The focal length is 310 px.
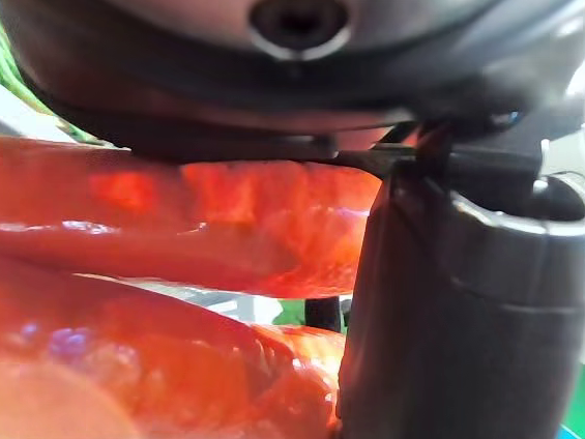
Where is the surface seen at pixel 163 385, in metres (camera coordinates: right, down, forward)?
(-0.029, 0.037, 0.067)

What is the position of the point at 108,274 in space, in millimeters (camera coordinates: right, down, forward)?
(-44, 13, 74)

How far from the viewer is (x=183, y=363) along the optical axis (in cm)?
7.0

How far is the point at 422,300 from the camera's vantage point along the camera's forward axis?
0.053 meters

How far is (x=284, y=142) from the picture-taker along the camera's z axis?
0.209ft

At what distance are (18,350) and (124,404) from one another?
0.077ft

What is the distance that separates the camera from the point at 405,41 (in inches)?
1.74

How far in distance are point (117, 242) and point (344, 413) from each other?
0.213 ft

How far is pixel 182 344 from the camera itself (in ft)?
0.233

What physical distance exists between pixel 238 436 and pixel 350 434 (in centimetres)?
2.7

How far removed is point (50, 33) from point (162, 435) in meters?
0.080

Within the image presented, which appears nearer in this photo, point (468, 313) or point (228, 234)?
point (468, 313)

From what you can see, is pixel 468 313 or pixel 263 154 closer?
pixel 468 313

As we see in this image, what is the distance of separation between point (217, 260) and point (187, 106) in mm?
35

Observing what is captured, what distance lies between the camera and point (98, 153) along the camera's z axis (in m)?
0.072

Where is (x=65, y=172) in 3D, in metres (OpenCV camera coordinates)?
(-0.049, -0.010, 0.069)

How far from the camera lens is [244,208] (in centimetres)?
7.3

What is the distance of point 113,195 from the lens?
0.069m

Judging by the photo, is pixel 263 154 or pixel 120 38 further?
pixel 263 154

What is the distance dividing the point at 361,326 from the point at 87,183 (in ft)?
0.222

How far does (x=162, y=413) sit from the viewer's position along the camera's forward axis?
2.67 inches
